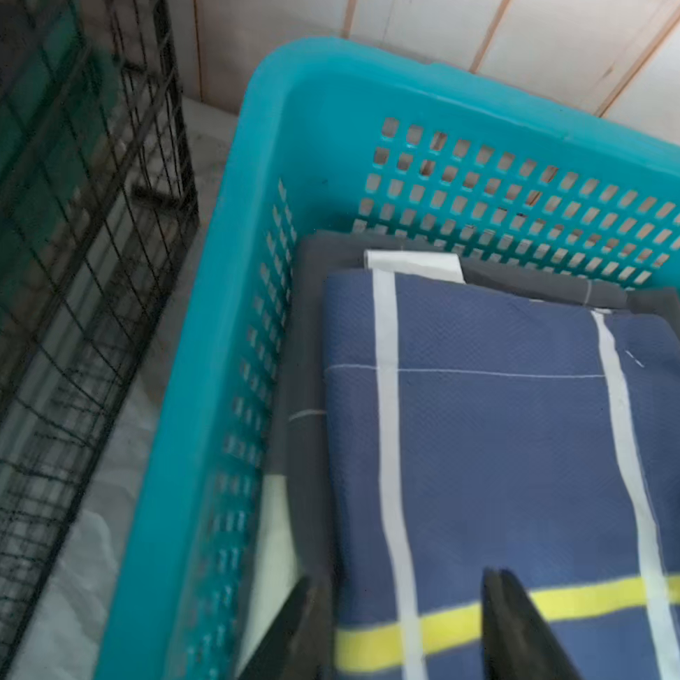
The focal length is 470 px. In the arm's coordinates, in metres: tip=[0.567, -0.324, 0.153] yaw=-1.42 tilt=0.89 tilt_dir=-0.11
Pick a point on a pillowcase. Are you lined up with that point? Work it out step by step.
Pillowcase: at (509, 460)
Where the gripper would land, going straight down: (358, 564)
Gap right in the picture ~ 0.051 m
Gap up in the picture ~ 0.029 m
Picture right, in the arm's axes = (cos(yaw), sin(yaw)) = (cos(-1.42), sin(-1.42)) = (0.150, -0.989)
Picture up, in the arm's axes = (-sin(yaw), cos(yaw)) = (0.989, 0.150)
Move = gap right * picture right + gap up * picture up = 0.051 * (0.150, -0.989) + 0.029 * (0.989, 0.150) = (0.036, -0.046) m
Target = tip + move = (0.567, -0.324) + (0.036, -0.046) = (0.603, -0.370) m
Distance to move = sqrt(0.036**2 + (-0.046)**2) = 0.058 m
Lined up (within 0.02 m)? 0.058 >= 0.02, so no
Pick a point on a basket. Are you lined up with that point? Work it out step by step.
Basket: at (472, 89)
Where the gripper would land, going straight down: (358, 564)
Gap right in the picture ~ 0.028 m
Gap up in the picture ~ 0.144 m
Picture right, in the arm's axes = (cos(yaw), sin(yaw)) = (cos(-1.42), sin(-1.42)) = (0.150, -0.989)
Picture up, in the arm's axes = (-sin(yaw), cos(yaw)) = (0.989, 0.150)
Move = gap right * picture right + gap up * picture up = 0.028 * (0.150, -0.989) + 0.144 * (0.989, 0.150) = (0.147, -0.006) m
Target = tip + move = (0.567, -0.324) + (0.147, -0.006) = (0.714, -0.330) m
Distance to move = sqrt(0.147**2 + (-0.006)**2) = 0.147 m
Lined up (within 0.02 m)? 0.147 >= 0.02, so no
